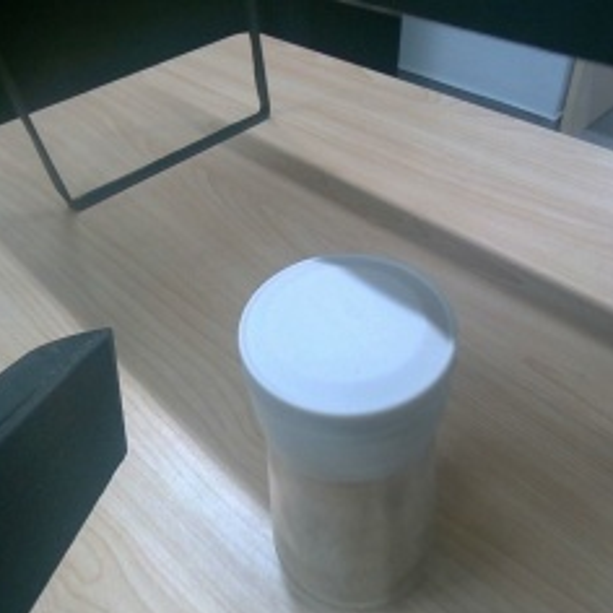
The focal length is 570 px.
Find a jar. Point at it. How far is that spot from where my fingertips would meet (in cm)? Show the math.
Where the fingertips would meet: pixel (378, 345), depth: about 11.2 cm
Jar: pixel (349, 429), depth: about 18.3 cm
Forward = object depth - fingertip depth = 18.3 - 11.2 = 7.1 cm
Right of the fingertips: about -0.4 cm
Down from the fingertips: about 3.2 cm
Total distance = sqrt(forward^2 + right^2 + down^2) = sqrt(7.1^2 + (-0.4)^2 + 3.2^2) = 7.8 cm
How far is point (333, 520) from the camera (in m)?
0.230
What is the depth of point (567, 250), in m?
0.490
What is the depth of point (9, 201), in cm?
57.8
